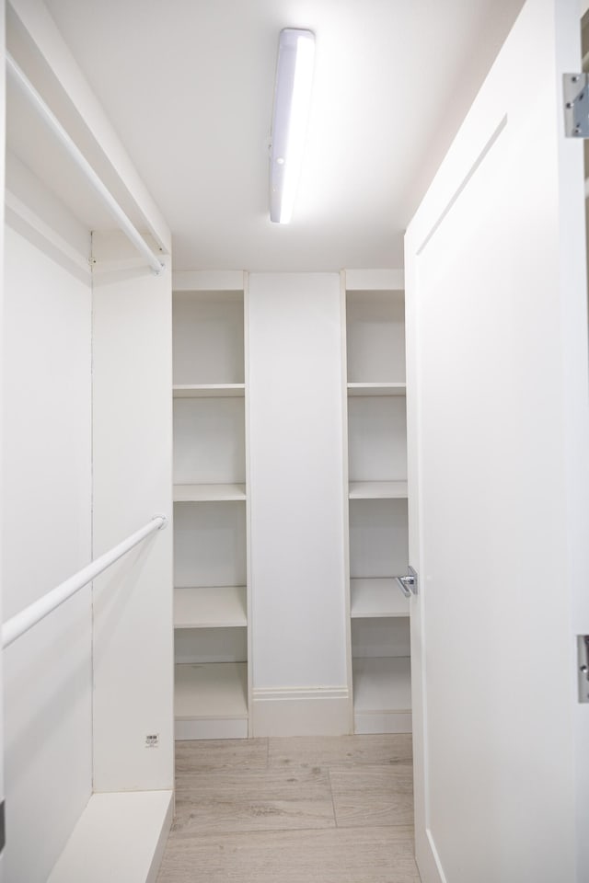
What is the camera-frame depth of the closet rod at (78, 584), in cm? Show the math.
Edges: (1, 640), (161, 517)
Real span parallel to the image plane ≈ 43.4 cm
Span in pixels = √((161 - 1)² + (640 - 517)²) = 202 px
Focal length ≈ 480 px
Distance from the camera = focal length × real span / span in pixels = 480 × 43.4 / 202 = 103.1 cm
